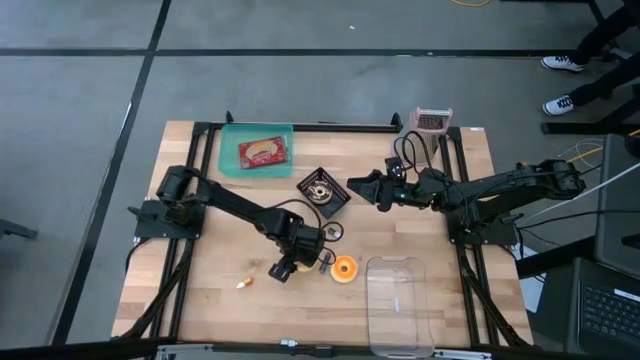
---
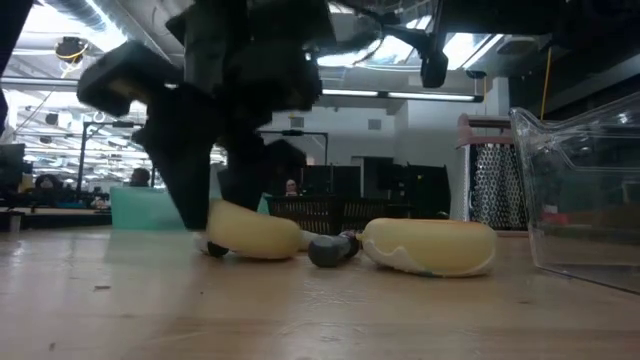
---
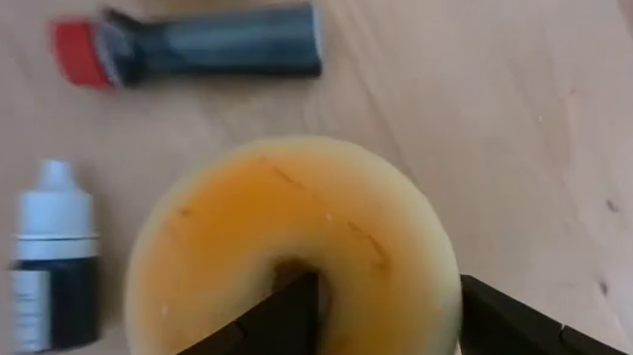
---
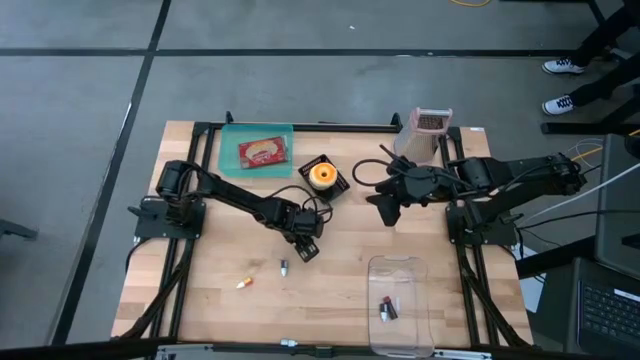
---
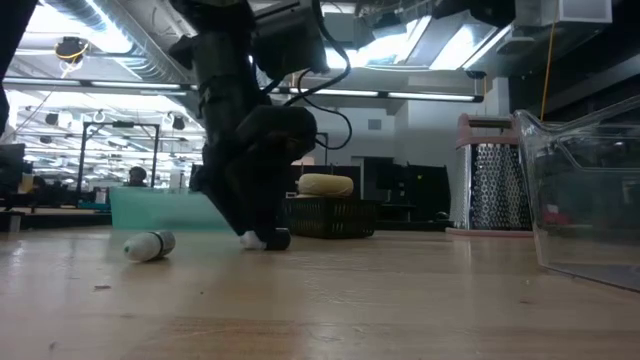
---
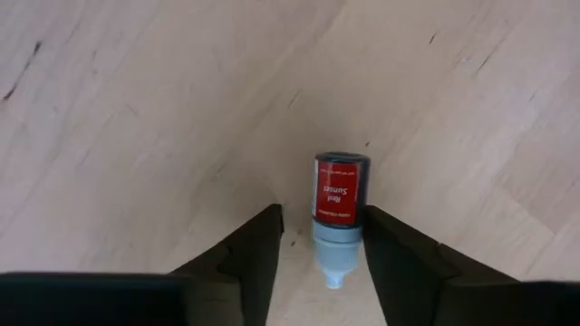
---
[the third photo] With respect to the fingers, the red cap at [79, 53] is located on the left.
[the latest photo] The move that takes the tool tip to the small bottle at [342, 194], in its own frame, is 0.2 inches right, 0.7 inches up and 0.8 inches back.
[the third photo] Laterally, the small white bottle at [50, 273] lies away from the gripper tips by 3.3 inches left.
